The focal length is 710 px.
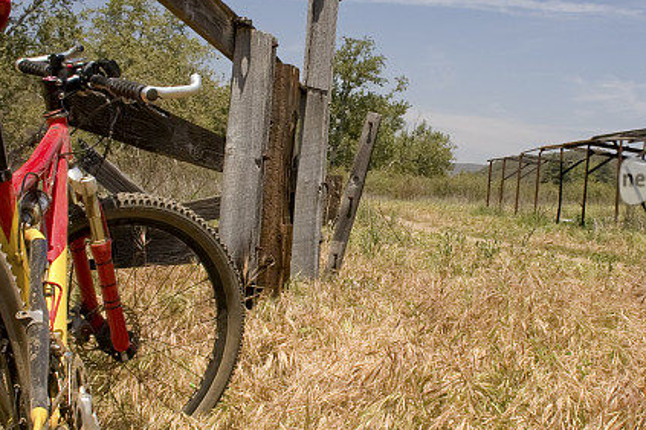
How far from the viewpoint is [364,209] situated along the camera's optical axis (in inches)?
546

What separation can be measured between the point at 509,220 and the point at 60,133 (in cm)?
1835

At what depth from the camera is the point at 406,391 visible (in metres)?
3.08

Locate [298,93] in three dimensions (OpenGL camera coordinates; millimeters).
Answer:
(-157, 791, -4584)

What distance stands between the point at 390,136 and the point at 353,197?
4885 centimetres

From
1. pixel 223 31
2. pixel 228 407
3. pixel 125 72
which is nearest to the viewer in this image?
pixel 228 407

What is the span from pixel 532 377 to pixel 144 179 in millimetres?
6492

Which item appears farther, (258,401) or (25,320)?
(258,401)

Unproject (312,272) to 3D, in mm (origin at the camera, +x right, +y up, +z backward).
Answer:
(-72, -398, -5015)

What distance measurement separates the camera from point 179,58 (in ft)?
95.3

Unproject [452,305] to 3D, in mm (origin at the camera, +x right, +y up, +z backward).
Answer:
(800, -556, -4371)

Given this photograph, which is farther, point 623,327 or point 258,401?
point 623,327

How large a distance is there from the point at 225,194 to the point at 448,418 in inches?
70.5

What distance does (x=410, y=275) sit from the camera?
17.7ft

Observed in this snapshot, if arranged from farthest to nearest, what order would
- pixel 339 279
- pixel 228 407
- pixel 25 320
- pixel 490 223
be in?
pixel 490 223, pixel 339 279, pixel 228 407, pixel 25 320

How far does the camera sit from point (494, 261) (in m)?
6.72

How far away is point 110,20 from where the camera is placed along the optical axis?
113ft

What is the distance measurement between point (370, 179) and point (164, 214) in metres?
45.4

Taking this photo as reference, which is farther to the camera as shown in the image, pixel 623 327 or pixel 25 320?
pixel 623 327

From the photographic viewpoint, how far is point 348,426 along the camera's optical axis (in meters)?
2.66

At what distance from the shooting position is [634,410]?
2.91 meters

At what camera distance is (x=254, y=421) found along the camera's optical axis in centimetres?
273

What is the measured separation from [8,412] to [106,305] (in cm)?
76
